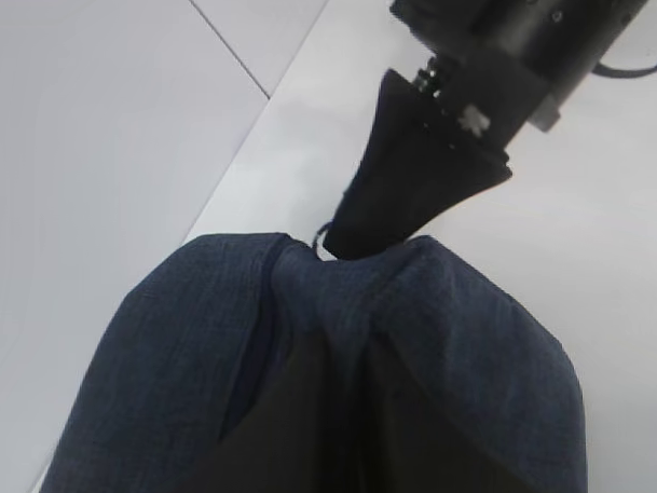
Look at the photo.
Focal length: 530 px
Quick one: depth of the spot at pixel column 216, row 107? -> 17.8 inches
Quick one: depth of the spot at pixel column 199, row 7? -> 16.9 inches
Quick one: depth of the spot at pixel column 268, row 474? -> 2.7 inches
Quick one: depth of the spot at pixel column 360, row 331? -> 4.5 inches
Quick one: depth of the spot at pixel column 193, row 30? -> 16.6 inches
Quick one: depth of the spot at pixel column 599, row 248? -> 12.0 inches
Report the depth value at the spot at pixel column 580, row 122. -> 13.6 inches
